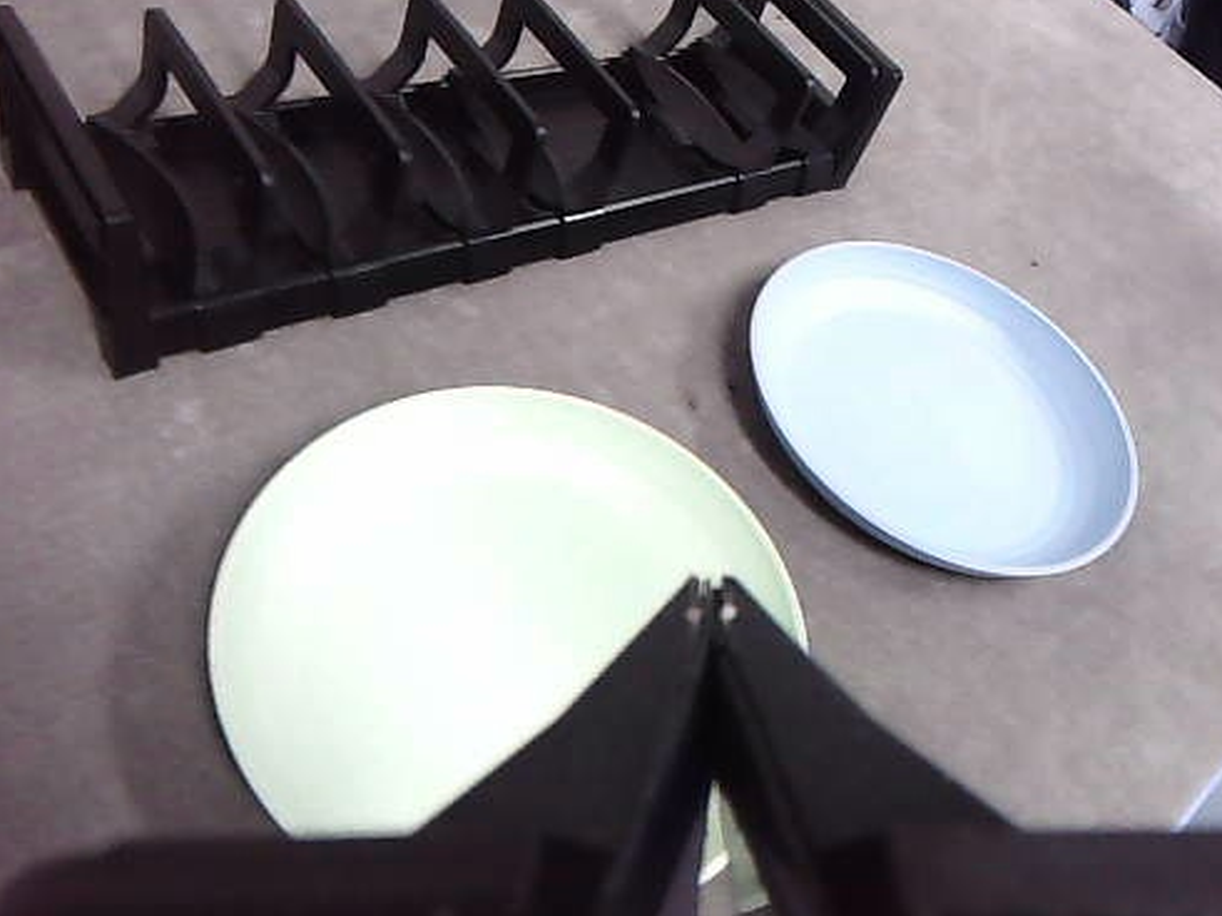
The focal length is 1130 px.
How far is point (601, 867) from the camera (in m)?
0.071
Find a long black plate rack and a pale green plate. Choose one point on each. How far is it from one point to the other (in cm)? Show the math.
Long black plate rack: at (225, 222), depth ≈ 44.7 cm
Pale green plate: at (451, 561), depth ≈ 40.8 cm
Gap across the image ≈ 16.1 cm
Depth gap = 44.7 - 40.8 = 3.9 cm
Distance = √(gap across the image² + depth gap²) = √(16.1² + 3.9²) = 16.6 cm
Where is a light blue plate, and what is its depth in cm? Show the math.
Location: (937, 409)
Opposite edges: (771, 276), (1108, 545)
Span in pixels = √((1108 - 771)² + (545 - 276)²) = 431 px
Real span ≈ 20.0 cm
Depth = focal length · real span / span in pixels = 1130 · 20.0 / 431 = 52.4 cm
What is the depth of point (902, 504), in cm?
50.6
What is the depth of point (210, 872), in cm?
5.5
